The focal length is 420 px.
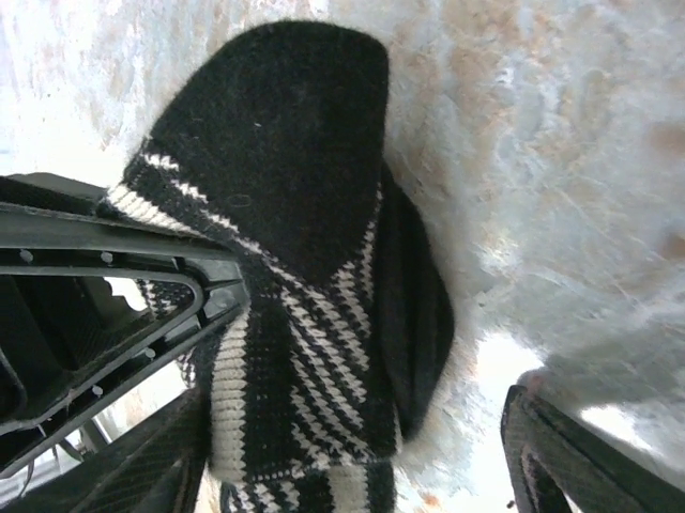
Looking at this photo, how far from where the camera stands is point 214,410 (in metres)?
0.088

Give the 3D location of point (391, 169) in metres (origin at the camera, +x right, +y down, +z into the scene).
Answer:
(0.011, -0.022, 0.106)

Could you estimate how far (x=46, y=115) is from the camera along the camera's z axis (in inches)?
11.93

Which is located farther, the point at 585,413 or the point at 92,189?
the point at 92,189

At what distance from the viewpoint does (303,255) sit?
0.086 m

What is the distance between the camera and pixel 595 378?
8.2cm

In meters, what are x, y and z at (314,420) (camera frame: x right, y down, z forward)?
(-0.007, 0.036, 0.091)

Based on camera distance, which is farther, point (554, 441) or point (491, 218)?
point (491, 218)

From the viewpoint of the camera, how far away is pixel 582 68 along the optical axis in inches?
2.87

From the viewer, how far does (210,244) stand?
95mm

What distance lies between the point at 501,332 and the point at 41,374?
0.368 ft

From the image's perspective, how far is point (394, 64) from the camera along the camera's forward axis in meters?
0.099

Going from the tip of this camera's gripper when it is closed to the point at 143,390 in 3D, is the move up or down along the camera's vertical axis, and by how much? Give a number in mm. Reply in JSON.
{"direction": "down", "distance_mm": 56}

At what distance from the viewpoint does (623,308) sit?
0.251ft

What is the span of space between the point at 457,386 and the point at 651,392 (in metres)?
0.041

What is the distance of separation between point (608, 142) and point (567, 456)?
0.054 meters

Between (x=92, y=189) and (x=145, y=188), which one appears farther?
(x=92, y=189)

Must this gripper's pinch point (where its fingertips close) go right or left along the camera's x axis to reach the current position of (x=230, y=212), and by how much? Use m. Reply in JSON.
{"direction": "left", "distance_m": 0.025}

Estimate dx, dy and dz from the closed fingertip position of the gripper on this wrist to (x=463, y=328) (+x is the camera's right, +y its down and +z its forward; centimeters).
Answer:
(2.6, -1.7, 0.6)

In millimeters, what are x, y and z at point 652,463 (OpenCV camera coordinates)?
(58, 39, 79)

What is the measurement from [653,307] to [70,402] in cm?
12.7

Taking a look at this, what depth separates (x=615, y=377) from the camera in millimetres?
80

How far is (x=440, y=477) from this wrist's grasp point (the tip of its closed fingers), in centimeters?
4.2

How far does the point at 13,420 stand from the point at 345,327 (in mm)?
79

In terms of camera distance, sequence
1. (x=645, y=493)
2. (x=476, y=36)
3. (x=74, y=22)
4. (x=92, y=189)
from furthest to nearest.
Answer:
(x=74, y=22)
(x=92, y=189)
(x=476, y=36)
(x=645, y=493)

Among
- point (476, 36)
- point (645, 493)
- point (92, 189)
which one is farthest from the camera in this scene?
point (92, 189)

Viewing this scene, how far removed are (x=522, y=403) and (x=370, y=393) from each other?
0.103ft
